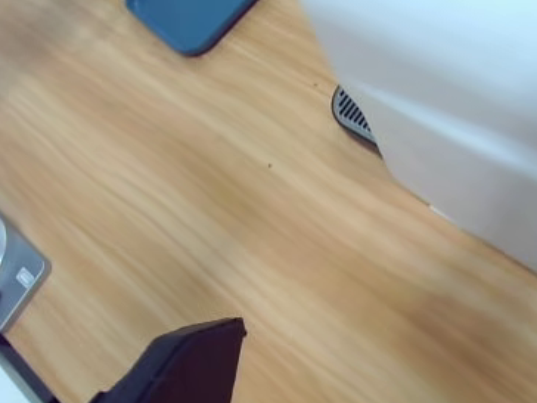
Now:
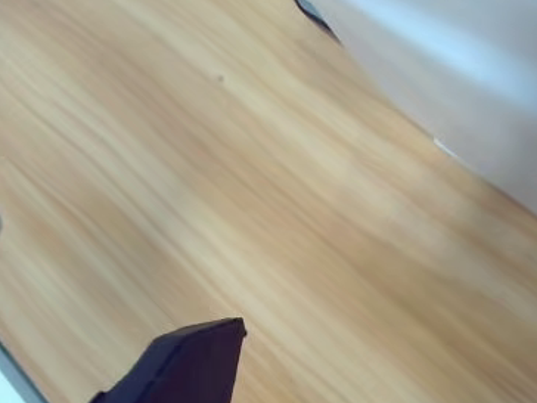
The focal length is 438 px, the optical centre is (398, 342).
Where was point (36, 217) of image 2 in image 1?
[89, 263]
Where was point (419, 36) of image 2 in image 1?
[445, 127]
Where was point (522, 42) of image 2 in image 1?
[506, 125]
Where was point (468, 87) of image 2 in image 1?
[470, 155]
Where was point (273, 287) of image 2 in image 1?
[304, 310]
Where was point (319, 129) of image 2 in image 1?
[345, 199]
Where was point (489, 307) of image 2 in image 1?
[473, 317]
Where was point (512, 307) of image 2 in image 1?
[490, 317]
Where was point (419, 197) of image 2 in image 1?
[420, 243]
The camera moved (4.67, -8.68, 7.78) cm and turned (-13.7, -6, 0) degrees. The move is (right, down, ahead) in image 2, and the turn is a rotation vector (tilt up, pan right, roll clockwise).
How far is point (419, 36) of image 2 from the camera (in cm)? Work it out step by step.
In image 1: (445, 127)
Lens distortion: small
With the camera's turn undone = (445, 127) rotated by (13.7, 6, 0) degrees = (505, -30)
Parallax in x = 505 − 419 = 86 px
Pixels from centre = 505 − 398 = 107 px
Depth = (focal length × move right − pixels from centre × move ahead) ÷ parallax = (438 × 4.67 − 107 × 7.78) ÷ 86 = (2045.46 − 832.46) ÷ 86 = 1213 ÷ 86 = 14.1 cm
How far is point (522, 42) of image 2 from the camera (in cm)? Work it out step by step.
In image 1: (506, 125)
Lens distortion: small
With the camera's turn undone = (506, 125) rotated by (13.7, 6, 0) degrees = (580, -38)
Parallax in y = -38 − 42 = -80 px
Pixels from centre = -38 − 342 = -380 px
Depth = (focal length × move down − pixels from centre × move ahead) ÷ parallax = (438 × (-8.68) − (-380) × 7.78) ÷ (-80) = (-3801.84 − (-2956.4)) ÷ (-80) = -845.44 ÷ (-80) = 10.6 cm
